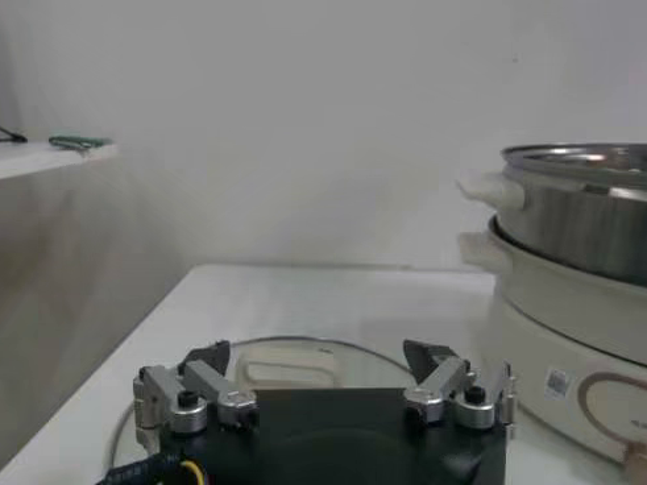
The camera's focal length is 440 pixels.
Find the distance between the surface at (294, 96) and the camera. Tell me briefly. In this image, the depth of the surface at (294, 96) is roughly 0.675 m.
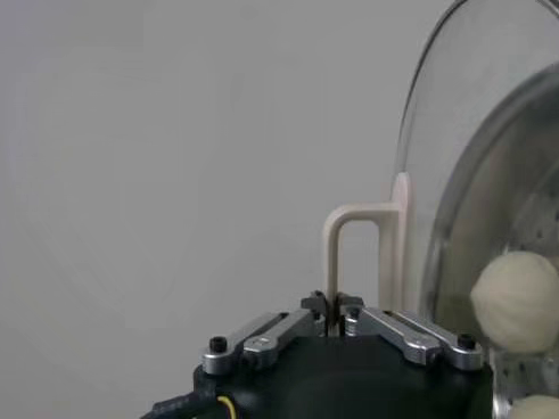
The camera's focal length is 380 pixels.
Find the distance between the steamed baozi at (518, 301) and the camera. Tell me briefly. In this image, the depth of the steamed baozi at (518, 301) is roughly 0.258 m.
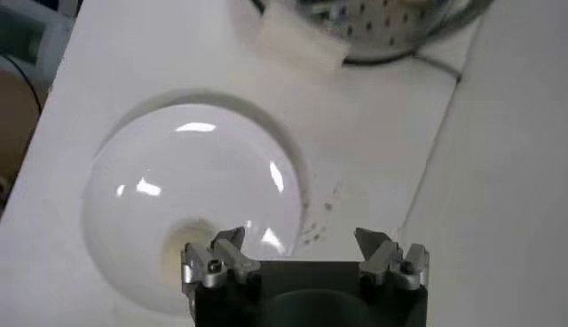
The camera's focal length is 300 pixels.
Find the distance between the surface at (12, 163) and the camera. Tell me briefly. In this image, the depth of the surface at (12, 163) is roughly 0.976 m.
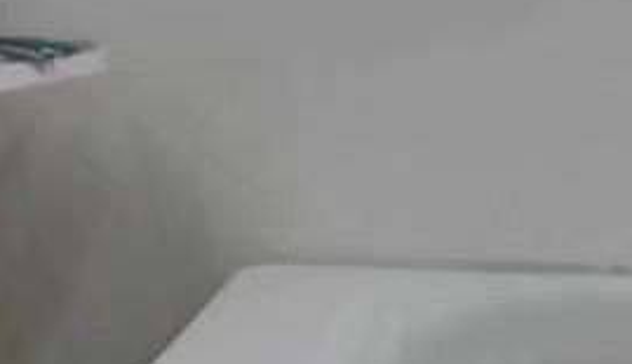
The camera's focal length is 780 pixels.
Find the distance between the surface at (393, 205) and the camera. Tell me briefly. In this image, the depth of the surface at (393, 205) is roughly 0.737 m.
